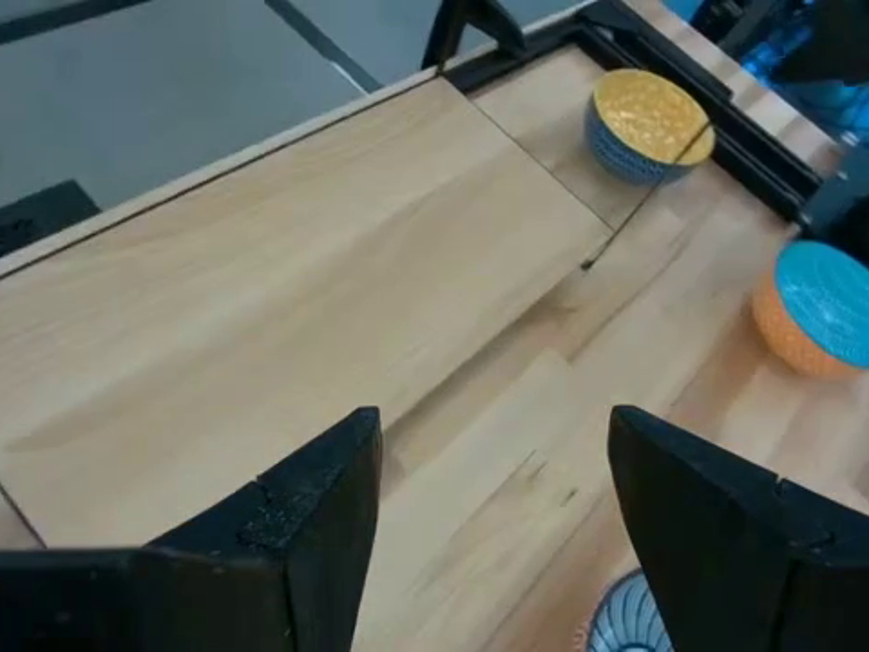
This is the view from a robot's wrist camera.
[INFO] sideways offset of the plank @ (x=279, y=305) from fingertips: left 4 in
[INFO] remaining gripper advance to the plank @ (x=279, y=305): 10 in
